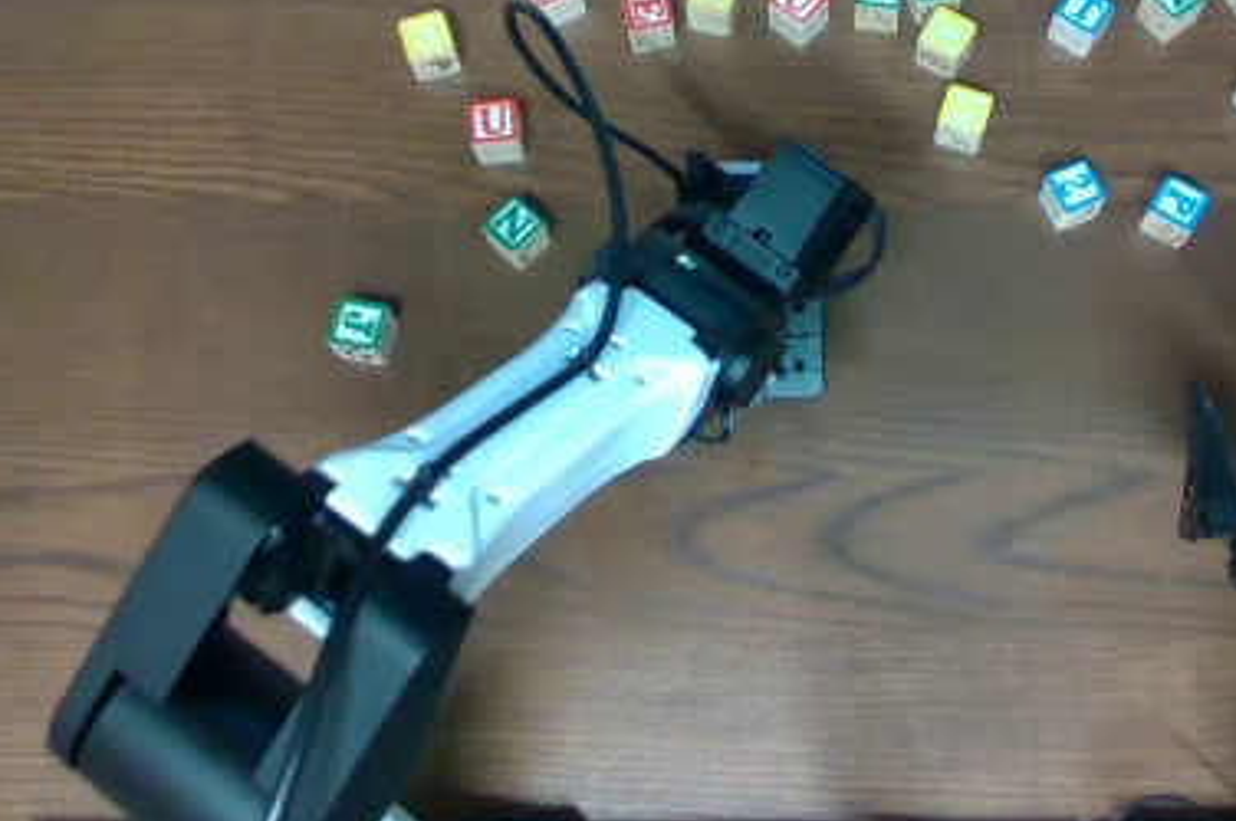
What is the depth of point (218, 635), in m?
0.475
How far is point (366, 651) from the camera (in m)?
0.431
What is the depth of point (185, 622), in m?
0.445
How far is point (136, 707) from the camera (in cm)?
45.2
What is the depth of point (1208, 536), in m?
0.731
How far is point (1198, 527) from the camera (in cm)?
71.3
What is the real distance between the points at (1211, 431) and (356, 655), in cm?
44.9
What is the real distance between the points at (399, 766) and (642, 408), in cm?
15.4
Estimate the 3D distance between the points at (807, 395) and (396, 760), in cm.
36.8
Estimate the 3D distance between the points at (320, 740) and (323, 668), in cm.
2.1
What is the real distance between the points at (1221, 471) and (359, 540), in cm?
42.5
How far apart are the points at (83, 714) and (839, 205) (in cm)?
37.6
